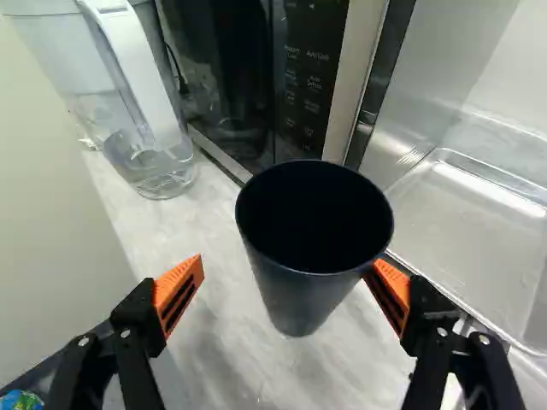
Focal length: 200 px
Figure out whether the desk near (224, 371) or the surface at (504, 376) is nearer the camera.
The surface at (504, 376).
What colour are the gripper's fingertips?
Orange and black
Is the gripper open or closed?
The gripper is open, with its two fingers spread apart.
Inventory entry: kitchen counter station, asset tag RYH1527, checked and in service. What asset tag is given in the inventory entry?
The asset tag is RYH1527.
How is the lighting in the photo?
Bright enough to see clearly
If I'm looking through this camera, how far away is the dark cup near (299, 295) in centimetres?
11.1 centimeters.
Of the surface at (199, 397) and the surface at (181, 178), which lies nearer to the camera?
The surface at (199, 397).
